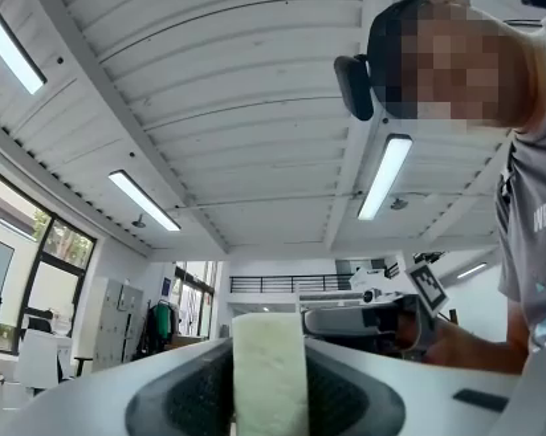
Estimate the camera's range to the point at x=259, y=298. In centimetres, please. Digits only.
518.3
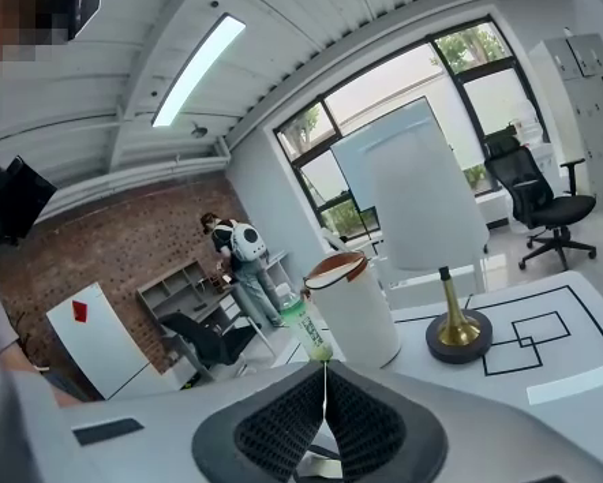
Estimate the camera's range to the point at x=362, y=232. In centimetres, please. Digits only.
321.2
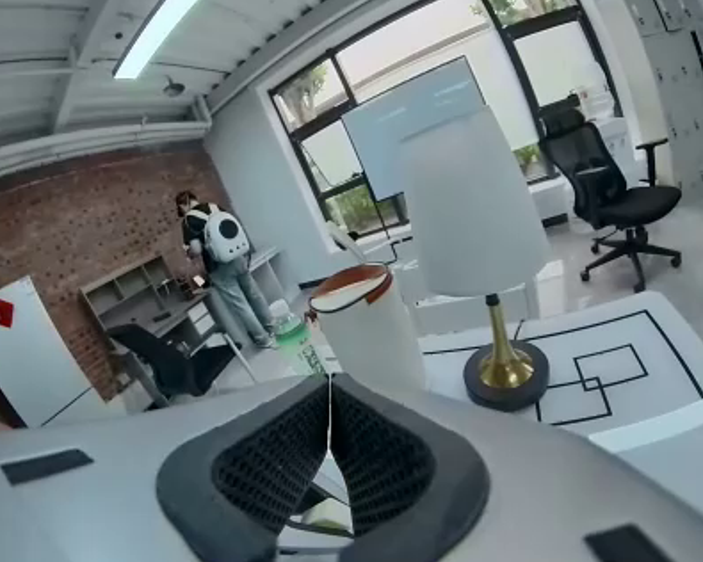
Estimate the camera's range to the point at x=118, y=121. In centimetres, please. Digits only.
196.5
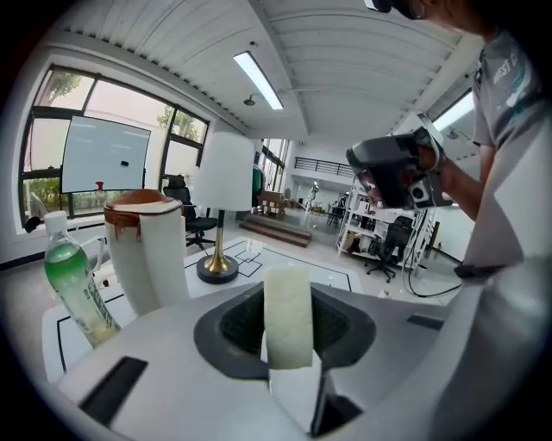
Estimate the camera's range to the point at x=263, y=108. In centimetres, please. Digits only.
232.5
